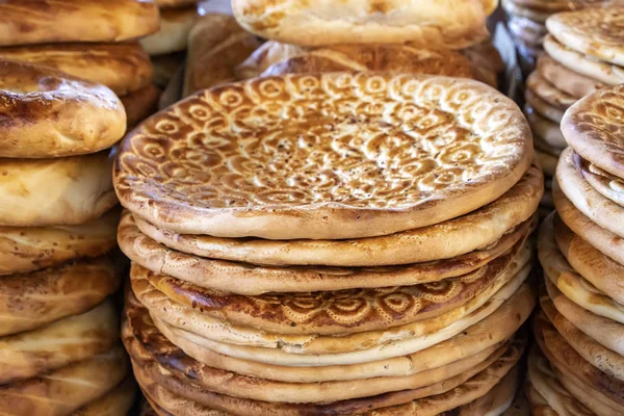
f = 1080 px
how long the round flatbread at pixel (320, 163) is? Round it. 33 centimeters
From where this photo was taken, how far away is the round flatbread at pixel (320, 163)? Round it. 87 centimeters
